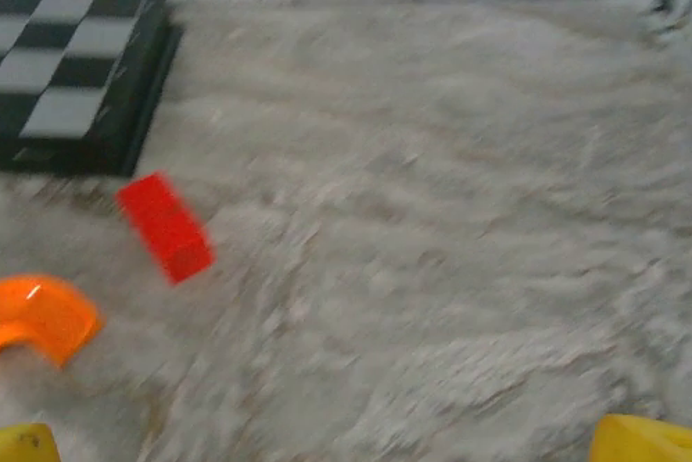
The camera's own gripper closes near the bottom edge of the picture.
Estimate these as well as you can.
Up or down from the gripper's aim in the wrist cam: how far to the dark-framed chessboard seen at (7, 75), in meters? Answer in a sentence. Aligning the fingers with the dark-framed chessboard, as seen in the wrist camera, takes a vertical move of 0.019 m up.
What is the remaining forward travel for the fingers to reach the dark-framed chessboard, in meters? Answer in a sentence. Along where the gripper points, the separation between its tips and the dark-framed chessboard is 0.308 m.
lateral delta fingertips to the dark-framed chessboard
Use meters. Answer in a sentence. The TCP must translate sideways to align with the dark-framed chessboard, by 0.211 m to the left.
